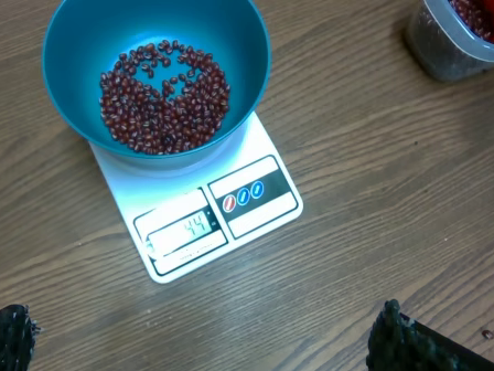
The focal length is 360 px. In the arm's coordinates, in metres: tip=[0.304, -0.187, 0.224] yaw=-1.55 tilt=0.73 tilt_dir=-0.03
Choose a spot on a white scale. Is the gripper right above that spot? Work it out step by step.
White scale: at (200, 209)
Spot straight below the gripper: (194, 307)
Offset right in the picture ≈ 0.004 m
Offset up in the picture ≈ 0.085 m
Picture right, in the arm's axes = (cos(yaw), sin(yaw)) = (cos(-1.55), sin(-1.55)) = (0.021, -1.000)
Picture up, in the arm's axes = (-sin(yaw), cos(yaw)) = (1.000, 0.021)
Move = offset right × picture right + offset up × picture up = 0.004 × (0.021, -1.000) + 0.085 × (1.000, 0.021) = (0.085, -0.002) m
Target = tip + move = (0.304, -0.187) + (0.085, -0.002) = (0.389, -0.189) m
Length of the move = √(0.085² + (-0.002)²) = 0.085 m
Lined up (within 0.02 m)? 0.085 ≥ 0.02, so no
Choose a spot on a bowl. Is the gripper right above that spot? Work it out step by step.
Bowl: at (97, 29)
Spot straight below the gripper: (194, 307)
Offset right in the picture ≈ -0.086 m
Offset up in the picture ≈ 0.226 m
Picture right, in the arm's axes = (cos(yaw), sin(yaw)) = (cos(-1.55), sin(-1.55)) = (0.021, -1.000)
Picture up, in the arm's axes = (-sin(yaw), cos(yaw)) = (1.000, 0.021)
Move = offset right × picture right + offset up × picture up = -0.086 × (0.021, -1.000) + 0.226 × (1.000, 0.021) = (0.224, 0.091) m
Target = tip + move = (0.304, -0.187) + (0.224, 0.091) = (0.528, -0.096) m
Length of the move = √(0.224² + 0.091²) = 0.242 m
Lined up (within 0.02 m)? 0.242 ≥ 0.02, so no
